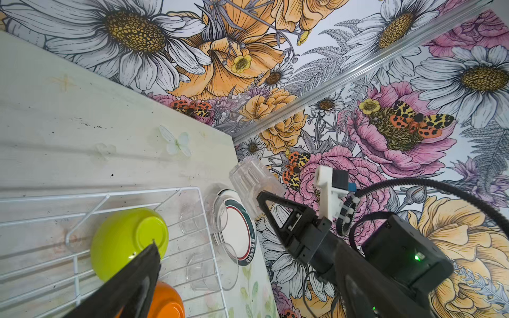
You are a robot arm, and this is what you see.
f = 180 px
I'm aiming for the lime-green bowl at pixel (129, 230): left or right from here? Left
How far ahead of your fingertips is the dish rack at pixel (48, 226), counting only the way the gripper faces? Approx. 12.0 cm
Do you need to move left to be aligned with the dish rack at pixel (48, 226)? Yes
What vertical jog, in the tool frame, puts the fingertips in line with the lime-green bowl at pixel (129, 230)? 12.3 cm down
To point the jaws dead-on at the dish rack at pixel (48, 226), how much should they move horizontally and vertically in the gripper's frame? 27.4 cm left, then 10.9 cm down
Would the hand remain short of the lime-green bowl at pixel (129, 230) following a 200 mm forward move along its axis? No
